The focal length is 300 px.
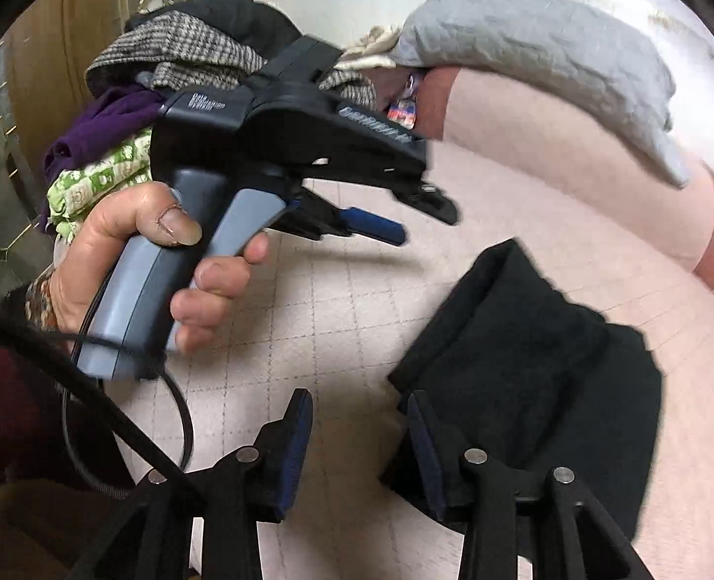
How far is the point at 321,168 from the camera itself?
14.7 cm

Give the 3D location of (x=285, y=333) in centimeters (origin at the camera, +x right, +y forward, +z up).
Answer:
(-7.2, 30.4, -4.3)

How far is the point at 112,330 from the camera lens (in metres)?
0.11

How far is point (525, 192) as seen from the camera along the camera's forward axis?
473 millimetres

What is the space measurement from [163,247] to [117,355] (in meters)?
0.05

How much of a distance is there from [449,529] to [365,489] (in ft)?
0.25

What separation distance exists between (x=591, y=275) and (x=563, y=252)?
0.05 m

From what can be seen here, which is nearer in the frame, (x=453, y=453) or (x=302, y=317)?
(x=453, y=453)

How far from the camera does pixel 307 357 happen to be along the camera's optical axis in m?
0.28

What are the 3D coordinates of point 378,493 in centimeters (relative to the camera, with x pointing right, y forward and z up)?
(1.6, 19.9, -15.6)

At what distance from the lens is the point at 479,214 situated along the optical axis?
0.42 m

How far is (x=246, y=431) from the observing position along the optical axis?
9.19 inches

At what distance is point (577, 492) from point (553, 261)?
0.37 m

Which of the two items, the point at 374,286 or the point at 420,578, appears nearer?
the point at 420,578

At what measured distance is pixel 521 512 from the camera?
59 mm

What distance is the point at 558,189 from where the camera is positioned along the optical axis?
487 mm

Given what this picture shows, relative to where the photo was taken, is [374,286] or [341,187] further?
[341,187]

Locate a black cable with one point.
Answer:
[116,422]
